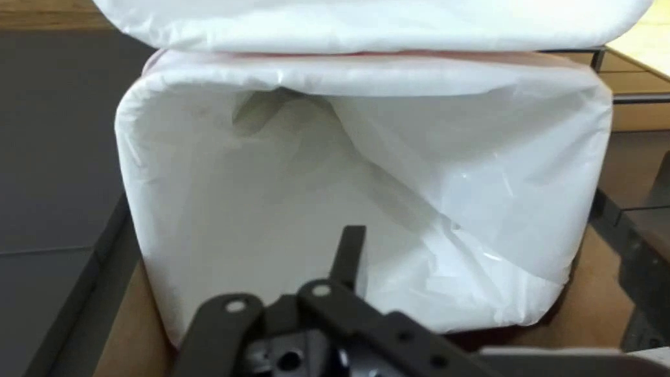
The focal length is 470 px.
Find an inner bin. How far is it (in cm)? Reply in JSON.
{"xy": [256, 176], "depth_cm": 53.3}
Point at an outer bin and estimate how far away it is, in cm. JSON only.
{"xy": [372, 30], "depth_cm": 30.5}
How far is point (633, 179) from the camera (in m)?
0.466
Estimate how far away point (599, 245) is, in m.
0.422
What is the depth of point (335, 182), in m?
0.582
